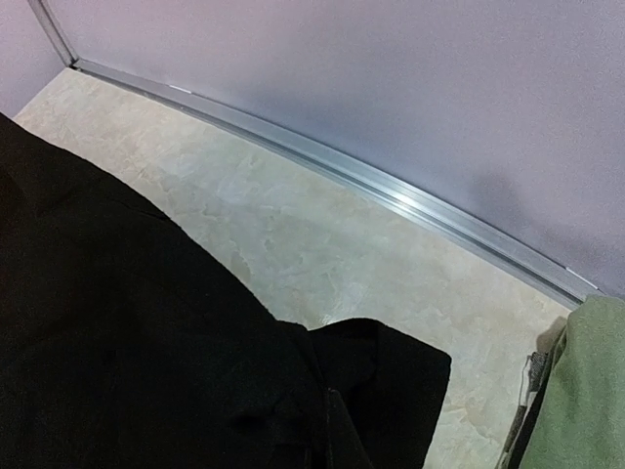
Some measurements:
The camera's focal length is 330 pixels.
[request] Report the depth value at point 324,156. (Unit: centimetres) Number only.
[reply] 31.2
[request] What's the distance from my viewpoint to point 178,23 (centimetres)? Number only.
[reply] 28.6
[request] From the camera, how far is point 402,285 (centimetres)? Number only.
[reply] 24.6
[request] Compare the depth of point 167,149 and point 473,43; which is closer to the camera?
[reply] point 473,43
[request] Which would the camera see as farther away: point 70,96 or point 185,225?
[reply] point 70,96
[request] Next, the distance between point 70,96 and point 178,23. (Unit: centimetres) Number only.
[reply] 29.0
